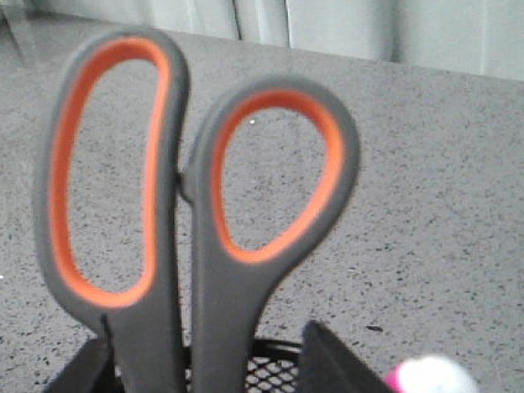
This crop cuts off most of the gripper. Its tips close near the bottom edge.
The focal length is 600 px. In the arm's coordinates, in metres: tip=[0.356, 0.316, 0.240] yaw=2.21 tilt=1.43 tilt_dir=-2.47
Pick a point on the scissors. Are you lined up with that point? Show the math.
Scissors: pixel (234, 277)
Where the gripper would land if lowered straight down: (213, 376)
Error right in the image: about 0.009 m
Error up in the image: about 0.000 m
Image right, in the arm's axes = (cos(yaw), sin(yaw)) = (cos(2.21), sin(2.21)) = (-0.597, 0.803)
Image up, in the arm's axes = (-sin(yaw), cos(yaw)) = (-0.803, -0.597)
Move = error right * image right + error up * image up = 0.009 * (-0.597, 0.803) + 0.000 * (-0.803, -0.597) = (-0.005, 0.007) m
Target = tip + move = (0.356, 0.316) + (-0.005, 0.007) = (0.351, 0.323) m
Length of the move = sqrt((-0.005)^2 + 0.007^2) = 0.009 m
Lined up (within 0.02 m)? 0.009 < 0.02, so yes
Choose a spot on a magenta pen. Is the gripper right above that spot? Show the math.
Magenta pen: pixel (431, 382)
Where the gripper would land if lowered straight down: (213, 376)
Error right in the image: about 0.046 m
Error up in the image: about 0.017 m
Image right, in the arm's axes = (cos(yaw), sin(yaw)) = (cos(2.21), sin(2.21)) = (-0.597, 0.803)
Image up, in the arm's axes = (-sin(yaw), cos(yaw)) = (-0.803, -0.597)
Move = error right * image right + error up * image up = 0.046 * (-0.597, 0.803) + 0.017 * (-0.803, -0.597) = (-0.041, 0.027) m
Target = tip + move = (0.356, 0.316) + (-0.041, 0.027) = (0.315, 0.343) m
Length of the move = sqrt((-0.041)^2 + 0.027^2) = 0.049 m
Lined up (within 0.02 m)? 0.049 >= 0.02, so no
